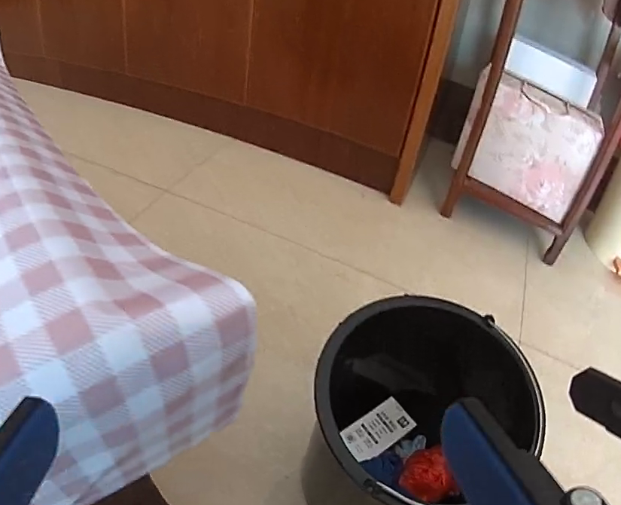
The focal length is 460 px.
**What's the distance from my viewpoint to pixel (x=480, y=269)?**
93 centimeters

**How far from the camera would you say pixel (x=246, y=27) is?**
93 centimeters

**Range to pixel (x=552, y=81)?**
92 centimeters

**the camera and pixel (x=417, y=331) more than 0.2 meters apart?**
Yes

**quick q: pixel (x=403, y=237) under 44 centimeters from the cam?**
No

